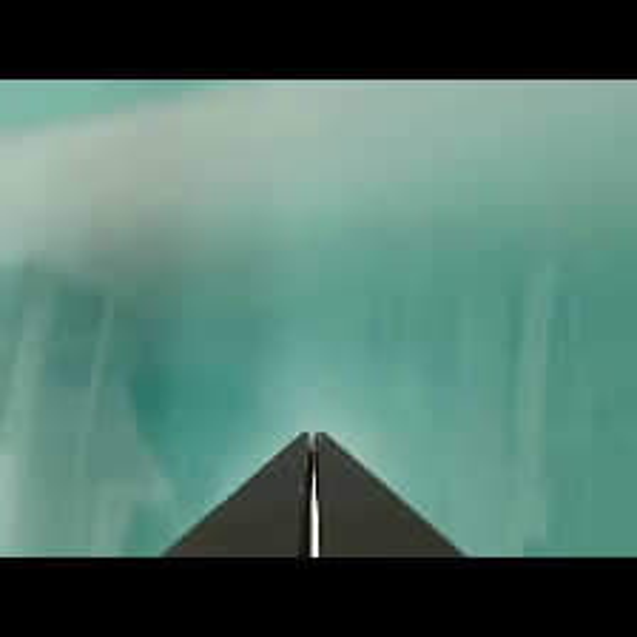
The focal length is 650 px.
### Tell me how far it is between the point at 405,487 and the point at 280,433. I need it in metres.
0.11 metres

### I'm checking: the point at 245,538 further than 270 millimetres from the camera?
no

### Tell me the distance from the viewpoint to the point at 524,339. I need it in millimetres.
473 millimetres

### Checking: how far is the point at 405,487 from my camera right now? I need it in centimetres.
49 centimetres

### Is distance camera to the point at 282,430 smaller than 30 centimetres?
no

